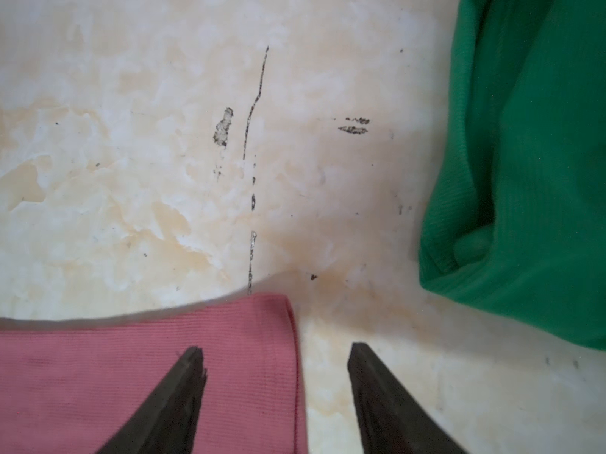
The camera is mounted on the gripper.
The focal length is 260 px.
1. The pink fabric near 7,390 — how much sideways and how much up or down to line up, in inches?
6.6 inches left, 2.8 inches down
2. Determine the axial distance between the fingertips and the pink fabric near 7,390. Report lengths in inches.
approximately 1.5 inches
